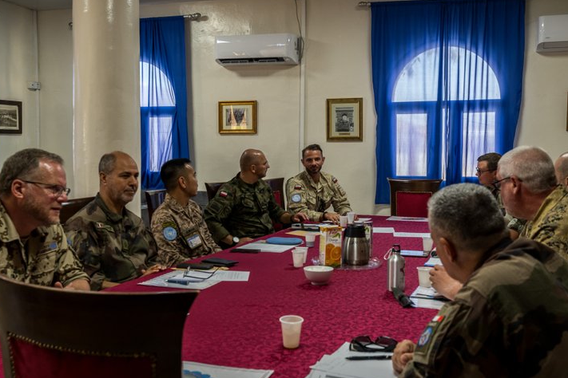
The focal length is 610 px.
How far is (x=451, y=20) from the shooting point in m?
6.14

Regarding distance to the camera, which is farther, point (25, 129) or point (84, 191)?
point (25, 129)

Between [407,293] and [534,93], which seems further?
[534,93]

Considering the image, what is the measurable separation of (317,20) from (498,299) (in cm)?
590

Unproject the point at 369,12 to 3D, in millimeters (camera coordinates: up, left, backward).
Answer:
(1889, -913, -6491)

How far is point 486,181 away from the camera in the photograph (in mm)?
4681

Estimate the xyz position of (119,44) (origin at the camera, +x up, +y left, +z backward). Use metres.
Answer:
(0.98, 1.12, -4.14)

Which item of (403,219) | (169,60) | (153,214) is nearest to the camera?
(153,214)

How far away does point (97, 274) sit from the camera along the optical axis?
282 cm

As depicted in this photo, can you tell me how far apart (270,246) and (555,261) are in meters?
2.12

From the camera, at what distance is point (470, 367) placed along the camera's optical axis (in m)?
1.11

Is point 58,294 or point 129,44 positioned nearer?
point 58,294

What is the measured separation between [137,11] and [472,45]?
345cm

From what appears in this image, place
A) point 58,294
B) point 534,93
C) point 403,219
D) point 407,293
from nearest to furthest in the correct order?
1. point 58,294
2. point 407,293
3. point 403,219
4. point 534,93

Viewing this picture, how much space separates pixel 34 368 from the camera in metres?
1.02

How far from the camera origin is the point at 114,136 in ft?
13.5

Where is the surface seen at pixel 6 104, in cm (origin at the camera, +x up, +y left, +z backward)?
(99, 327, -719)

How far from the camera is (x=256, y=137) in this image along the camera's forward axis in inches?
273

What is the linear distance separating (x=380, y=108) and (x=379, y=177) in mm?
738

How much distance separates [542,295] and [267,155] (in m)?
5.86

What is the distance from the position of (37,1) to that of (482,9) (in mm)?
5022

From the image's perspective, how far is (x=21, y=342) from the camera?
3.43 feet

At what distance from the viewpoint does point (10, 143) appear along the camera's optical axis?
23.9 feet
